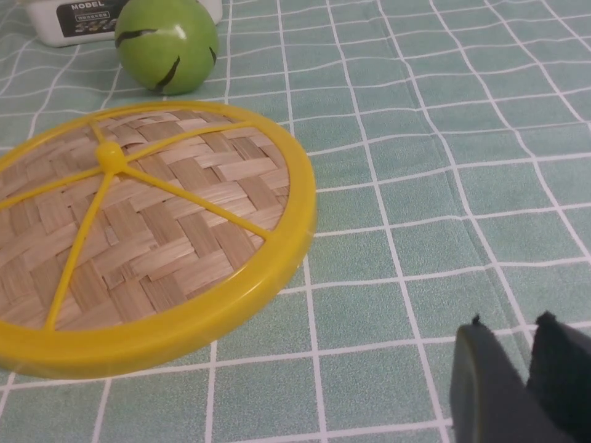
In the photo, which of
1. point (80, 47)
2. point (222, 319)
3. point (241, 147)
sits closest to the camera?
point (222, 319)

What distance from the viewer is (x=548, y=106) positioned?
1.258 ft

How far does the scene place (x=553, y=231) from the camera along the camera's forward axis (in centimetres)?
29.5

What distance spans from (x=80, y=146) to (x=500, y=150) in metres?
0.26

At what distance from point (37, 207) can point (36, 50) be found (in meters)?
0.29

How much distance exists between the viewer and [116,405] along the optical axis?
0.807ft

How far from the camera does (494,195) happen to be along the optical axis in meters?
0.32

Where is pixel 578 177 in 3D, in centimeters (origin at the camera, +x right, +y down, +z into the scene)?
(16.3, -2.5, 32.5)

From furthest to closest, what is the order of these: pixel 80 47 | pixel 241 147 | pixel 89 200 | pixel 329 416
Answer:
pixel 80 47 → pixel 241 147 → pixel 89 200 → pixel 329 416

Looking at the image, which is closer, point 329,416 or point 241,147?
point 329,416

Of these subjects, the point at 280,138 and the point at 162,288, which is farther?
the point at 280,138

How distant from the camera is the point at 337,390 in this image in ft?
0.79

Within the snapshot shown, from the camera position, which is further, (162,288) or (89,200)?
(89,200)

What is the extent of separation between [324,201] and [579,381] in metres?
0.25

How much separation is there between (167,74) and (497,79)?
0.24 metres

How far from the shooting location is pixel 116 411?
244 mm

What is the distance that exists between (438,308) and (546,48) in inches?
11.09

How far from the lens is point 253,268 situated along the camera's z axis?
27.3 cm

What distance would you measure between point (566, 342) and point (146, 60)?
369 millimetres

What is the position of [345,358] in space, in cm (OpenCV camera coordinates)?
(2.3, 6.2, 25.1)

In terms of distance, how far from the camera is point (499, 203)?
316 millimetres

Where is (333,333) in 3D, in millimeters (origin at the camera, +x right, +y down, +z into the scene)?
(18, 53, 262)

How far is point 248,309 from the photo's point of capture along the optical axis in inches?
10.58
